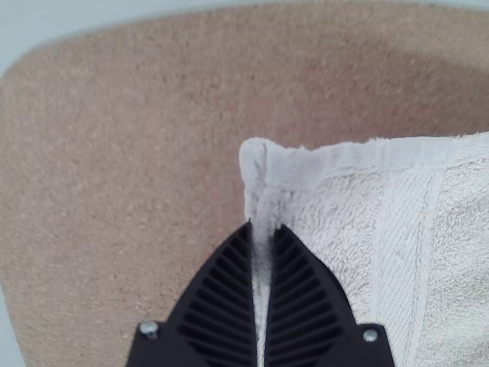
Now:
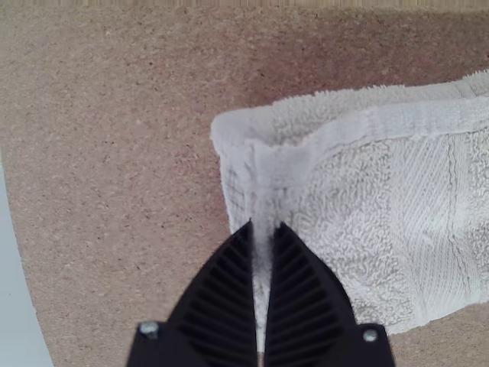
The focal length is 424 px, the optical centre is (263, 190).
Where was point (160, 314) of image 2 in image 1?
out of view
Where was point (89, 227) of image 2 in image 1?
out of view
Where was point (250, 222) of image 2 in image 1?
moved
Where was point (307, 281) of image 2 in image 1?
on the gripper
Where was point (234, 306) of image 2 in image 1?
on the gripper
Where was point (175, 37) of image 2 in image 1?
hidden
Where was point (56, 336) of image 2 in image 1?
out of view
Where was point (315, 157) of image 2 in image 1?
moved
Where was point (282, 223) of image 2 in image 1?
moved
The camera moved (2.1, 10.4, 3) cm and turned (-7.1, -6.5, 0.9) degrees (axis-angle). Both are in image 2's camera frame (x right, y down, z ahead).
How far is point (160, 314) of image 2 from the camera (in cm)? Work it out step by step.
In image 1: out of view, so can't triangulate
Depth ~ 16.4 cm
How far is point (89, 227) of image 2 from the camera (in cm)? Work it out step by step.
In image 1: out of view, so can't triangulate
Depth ~ 16.0 cm
